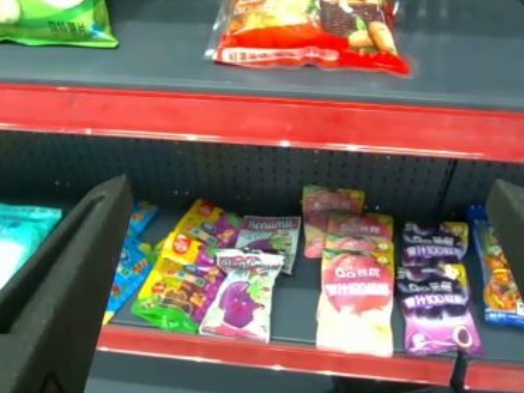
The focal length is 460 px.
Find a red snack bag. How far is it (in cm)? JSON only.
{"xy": [304, 14], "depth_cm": 40.8}
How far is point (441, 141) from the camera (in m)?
0.387
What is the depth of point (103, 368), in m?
1.026
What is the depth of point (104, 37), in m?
0.448
